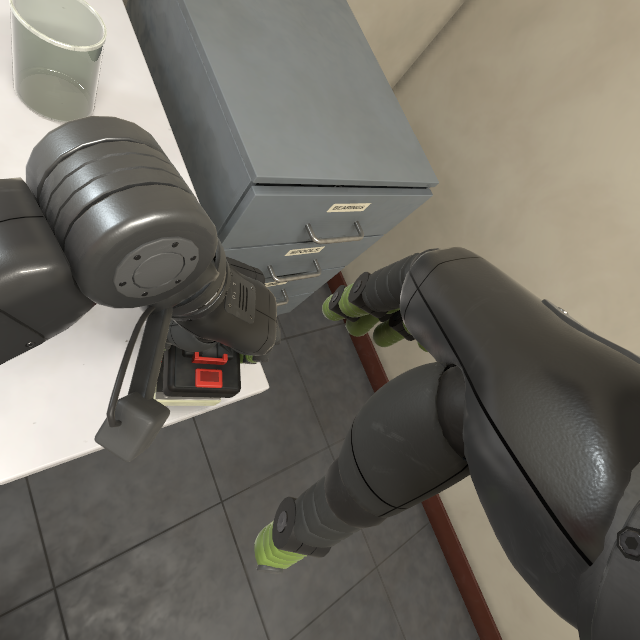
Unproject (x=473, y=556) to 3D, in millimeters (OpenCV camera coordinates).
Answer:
(520, 801, 1390)

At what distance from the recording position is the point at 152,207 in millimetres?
171

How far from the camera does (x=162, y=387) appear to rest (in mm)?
424

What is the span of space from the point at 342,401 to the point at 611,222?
958 mm

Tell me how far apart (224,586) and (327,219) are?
96.7 cm

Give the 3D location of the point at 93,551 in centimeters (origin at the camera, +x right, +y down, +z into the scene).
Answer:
(-52.2, 53.4, 94.6)

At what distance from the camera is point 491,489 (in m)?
0.078

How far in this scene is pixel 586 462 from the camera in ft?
0.213

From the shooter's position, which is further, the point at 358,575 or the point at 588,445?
the point at 358,575

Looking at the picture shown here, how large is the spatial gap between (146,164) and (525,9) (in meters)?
1.172

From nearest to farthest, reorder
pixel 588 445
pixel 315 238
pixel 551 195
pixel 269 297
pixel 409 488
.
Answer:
pixel 588 445, pixel 409 488, pixel 269 297, pixel 315 238, pixel 551 195

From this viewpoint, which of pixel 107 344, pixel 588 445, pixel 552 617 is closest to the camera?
pixel 588 445

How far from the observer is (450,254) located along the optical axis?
12.9 cm

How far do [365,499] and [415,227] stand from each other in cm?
128.7

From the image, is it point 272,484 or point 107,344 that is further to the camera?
point 272,484

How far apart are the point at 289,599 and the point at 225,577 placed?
20.2cm

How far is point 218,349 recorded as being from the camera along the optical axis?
40.2cm

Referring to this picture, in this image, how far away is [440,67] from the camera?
115.3 centimetres

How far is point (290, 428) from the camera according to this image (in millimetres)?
1337

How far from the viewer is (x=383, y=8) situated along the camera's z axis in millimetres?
991

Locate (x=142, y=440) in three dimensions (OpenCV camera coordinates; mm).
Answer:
(-85, 58, 198)

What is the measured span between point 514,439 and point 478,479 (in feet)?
0.046

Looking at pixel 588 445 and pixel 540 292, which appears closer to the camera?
pixel 588 445
